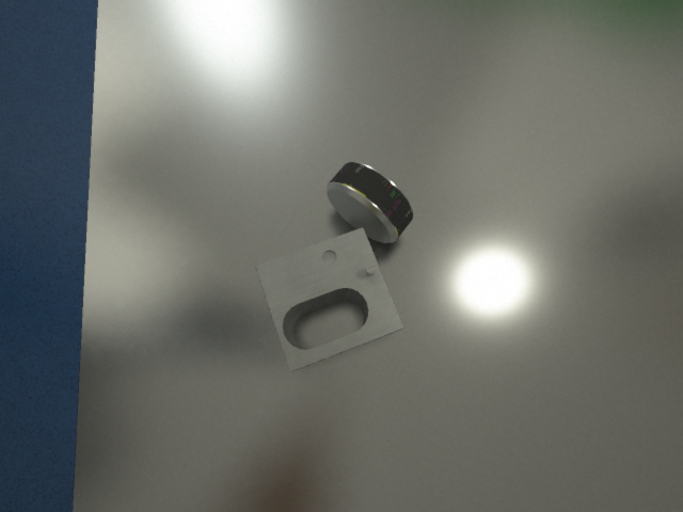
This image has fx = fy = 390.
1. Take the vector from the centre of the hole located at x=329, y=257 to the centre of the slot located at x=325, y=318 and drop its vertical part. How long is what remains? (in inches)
2
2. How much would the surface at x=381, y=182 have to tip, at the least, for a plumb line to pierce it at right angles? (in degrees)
7
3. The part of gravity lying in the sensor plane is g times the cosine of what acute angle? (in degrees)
76
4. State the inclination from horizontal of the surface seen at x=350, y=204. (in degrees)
90
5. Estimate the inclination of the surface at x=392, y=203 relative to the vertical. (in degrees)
58
